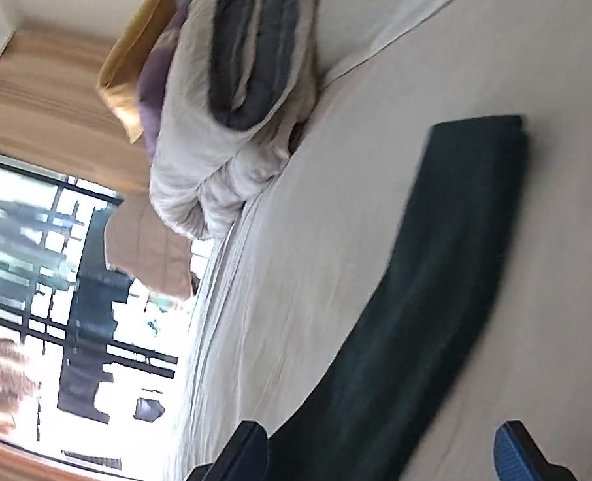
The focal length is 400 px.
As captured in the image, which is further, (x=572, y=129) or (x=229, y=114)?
(x=229, y=114)

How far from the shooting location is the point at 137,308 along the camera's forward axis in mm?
3209

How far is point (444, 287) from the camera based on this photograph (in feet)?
0.599

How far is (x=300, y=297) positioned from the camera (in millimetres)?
385

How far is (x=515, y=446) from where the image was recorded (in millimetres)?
77

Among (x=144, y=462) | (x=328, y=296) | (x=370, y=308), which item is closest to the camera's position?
(x=370, y=308)

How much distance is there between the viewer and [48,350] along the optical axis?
2824 mm

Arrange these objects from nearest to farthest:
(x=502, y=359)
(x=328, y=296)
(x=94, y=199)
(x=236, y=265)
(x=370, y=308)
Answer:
1. (x=502, y=359)
2. (x=370, y=308)
3. (x=328, y=296)
4. (x=236, y=265)
5. (x=94, y=199)

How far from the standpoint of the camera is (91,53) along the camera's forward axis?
199.2cm

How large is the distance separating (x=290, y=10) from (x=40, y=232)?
2693 millimetres

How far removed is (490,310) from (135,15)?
112.6 cm

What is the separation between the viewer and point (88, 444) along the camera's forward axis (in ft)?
9.206

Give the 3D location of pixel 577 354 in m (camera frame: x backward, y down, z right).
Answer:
(-0.105, 0.035, 0.092)

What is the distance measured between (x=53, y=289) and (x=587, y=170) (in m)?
3.139

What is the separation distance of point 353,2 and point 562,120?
539 mm

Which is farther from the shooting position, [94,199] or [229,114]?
[94,199]

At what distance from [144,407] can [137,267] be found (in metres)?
1.887

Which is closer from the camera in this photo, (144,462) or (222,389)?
(222,389)

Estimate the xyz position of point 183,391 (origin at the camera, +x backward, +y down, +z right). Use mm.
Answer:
(-1038, 402, -329)

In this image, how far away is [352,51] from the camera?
0.595m

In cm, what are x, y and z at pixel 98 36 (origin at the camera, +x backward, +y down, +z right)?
(-201.1, -128.0, -125.2)

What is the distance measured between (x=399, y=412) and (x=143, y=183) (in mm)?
2156

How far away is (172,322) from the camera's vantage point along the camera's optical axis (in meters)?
3.281
